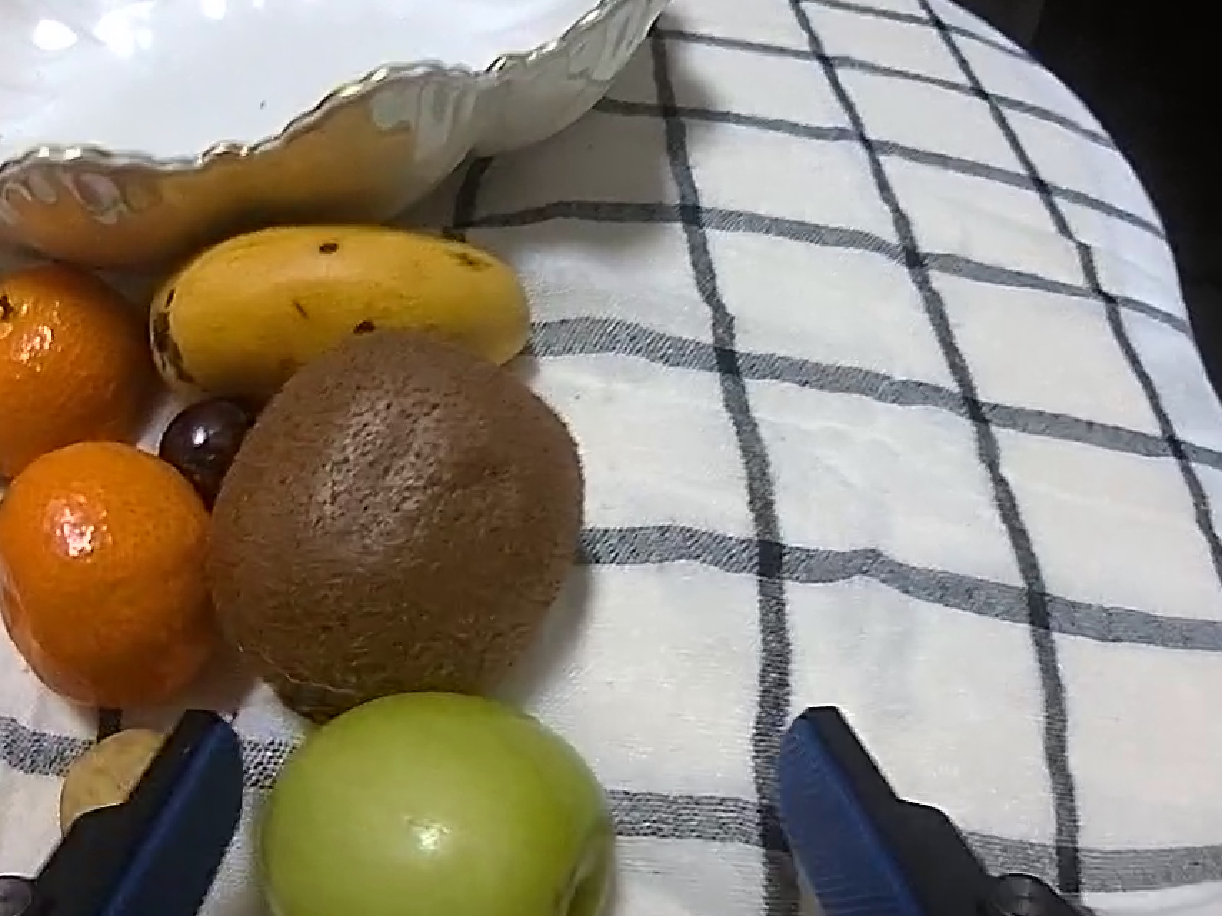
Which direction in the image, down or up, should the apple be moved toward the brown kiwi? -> up
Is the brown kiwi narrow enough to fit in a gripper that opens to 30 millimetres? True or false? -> false
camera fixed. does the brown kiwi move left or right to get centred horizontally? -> right
